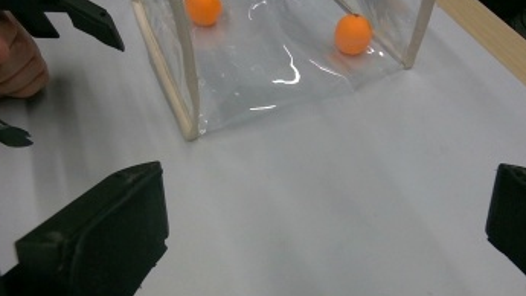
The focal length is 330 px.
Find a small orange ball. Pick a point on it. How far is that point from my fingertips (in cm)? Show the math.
Where the fingertips would meet: at (324, 173), depth ≈ 11.2 cm
Small orange ball: at (354, 29), depth ≈ 33.3 cm
Ahead = object depth - fingertip depth = 33.3 - 11.2 = 22.1 cm
Right of the fingertips ≈ 4.8 cm
Down from the fingertips ≈ -13.1 cm
Distance = √(ahead² + right² + down²) = √(22.1² + 4.8² + (-13.1)²) = 26.1 cm
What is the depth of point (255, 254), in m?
0.237
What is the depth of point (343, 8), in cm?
39.7
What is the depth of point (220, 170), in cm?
27.0
